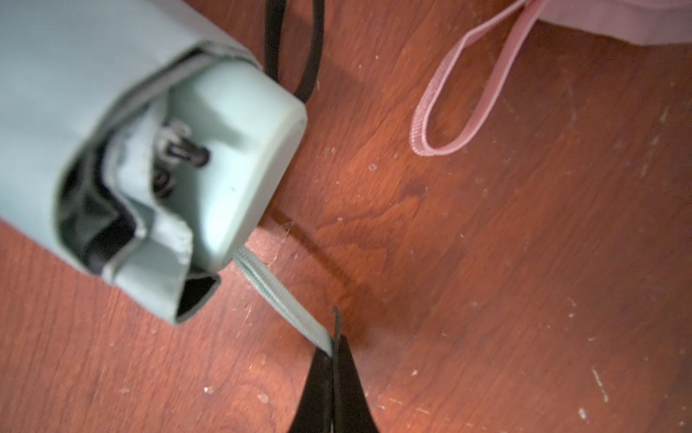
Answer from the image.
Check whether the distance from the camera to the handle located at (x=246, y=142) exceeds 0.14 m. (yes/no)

no

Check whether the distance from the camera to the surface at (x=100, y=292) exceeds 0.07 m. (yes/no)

yes

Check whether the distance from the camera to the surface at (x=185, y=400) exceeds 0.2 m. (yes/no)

no

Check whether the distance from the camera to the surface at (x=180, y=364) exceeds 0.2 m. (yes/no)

no

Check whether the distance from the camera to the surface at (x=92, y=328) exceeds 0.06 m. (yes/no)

yes

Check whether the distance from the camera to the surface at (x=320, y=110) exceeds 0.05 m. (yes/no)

yes

